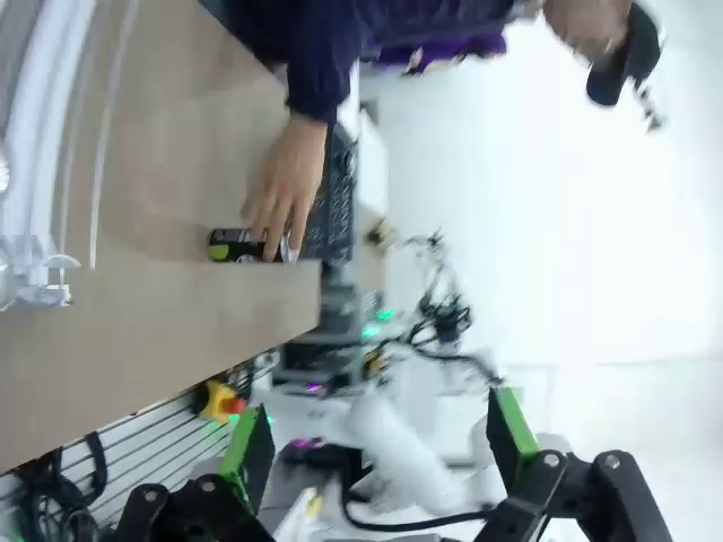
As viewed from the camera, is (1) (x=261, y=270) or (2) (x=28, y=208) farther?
(1) (x=261, y=270)

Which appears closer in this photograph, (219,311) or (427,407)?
(219,311)

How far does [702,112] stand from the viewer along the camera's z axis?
3.485 meters

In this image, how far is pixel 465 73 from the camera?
4.258 meters

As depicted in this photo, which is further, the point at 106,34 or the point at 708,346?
the point at 708,346

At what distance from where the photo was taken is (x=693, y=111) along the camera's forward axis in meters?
3.526

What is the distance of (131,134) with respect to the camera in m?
0.409

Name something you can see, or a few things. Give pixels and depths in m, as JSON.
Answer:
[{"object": "Pepsi can", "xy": [232, 244], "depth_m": 0.603}]

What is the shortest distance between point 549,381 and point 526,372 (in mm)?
292

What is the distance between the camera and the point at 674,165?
3699mm

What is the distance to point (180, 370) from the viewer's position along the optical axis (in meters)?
0.541

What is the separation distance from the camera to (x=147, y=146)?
0.441 metres

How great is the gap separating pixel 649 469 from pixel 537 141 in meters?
4.179

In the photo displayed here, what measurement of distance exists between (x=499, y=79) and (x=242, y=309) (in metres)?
4.597

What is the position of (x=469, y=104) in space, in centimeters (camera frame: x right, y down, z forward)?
(114.6, -215.2, 427.5)

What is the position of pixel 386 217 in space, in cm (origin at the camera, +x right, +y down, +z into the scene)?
(19.4, -83.6, 454.5)

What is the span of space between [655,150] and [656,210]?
0.722 metres

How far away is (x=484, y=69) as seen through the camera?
4.203 m
